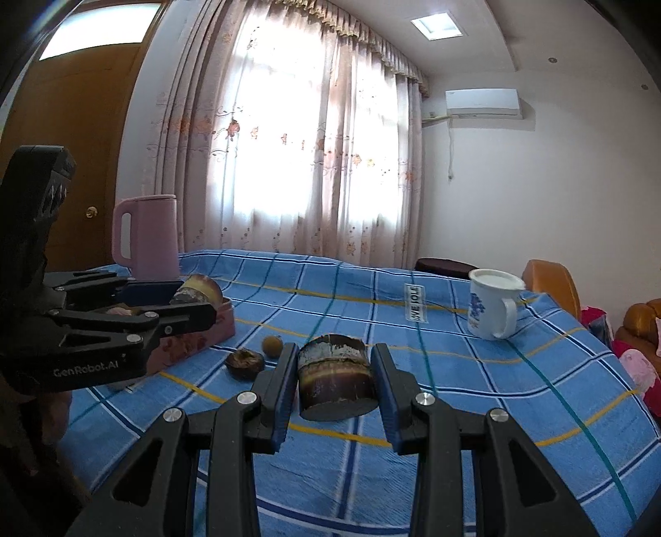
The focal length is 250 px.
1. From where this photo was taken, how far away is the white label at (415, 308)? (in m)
0.442 meters.
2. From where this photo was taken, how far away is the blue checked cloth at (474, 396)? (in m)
0.214 meters.
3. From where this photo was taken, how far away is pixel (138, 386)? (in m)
0.185 meters.
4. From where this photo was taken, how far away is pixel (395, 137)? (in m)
1.972 meters.
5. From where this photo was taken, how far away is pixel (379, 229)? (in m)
2.159 meters.
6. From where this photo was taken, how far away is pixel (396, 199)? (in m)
2.184 meters.
